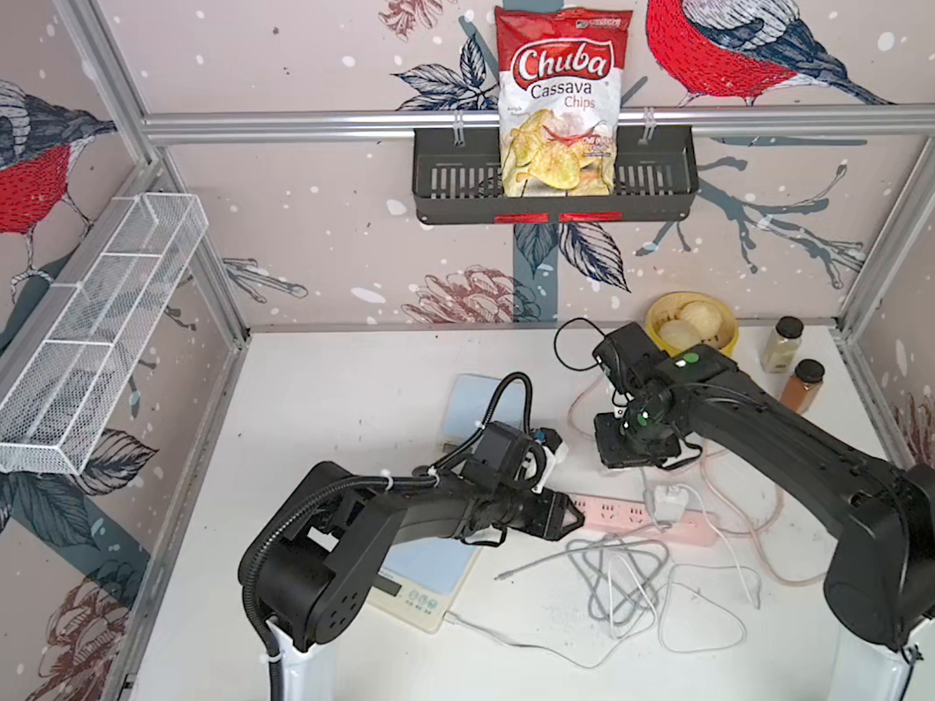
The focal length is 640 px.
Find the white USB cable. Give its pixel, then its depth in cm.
(661, 617), 87.1 cm
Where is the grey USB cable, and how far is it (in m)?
(631, 566), 0.920 m
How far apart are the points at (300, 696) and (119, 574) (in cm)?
49.7
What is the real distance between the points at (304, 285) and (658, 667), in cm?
89.0
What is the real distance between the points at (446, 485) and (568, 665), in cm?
30.0
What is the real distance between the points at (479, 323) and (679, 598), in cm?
64.1
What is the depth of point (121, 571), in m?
0.92
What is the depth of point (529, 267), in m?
1.21
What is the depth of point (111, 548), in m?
0.90
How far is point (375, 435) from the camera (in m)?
1.07
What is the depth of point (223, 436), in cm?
107.8
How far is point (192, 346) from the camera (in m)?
1.16
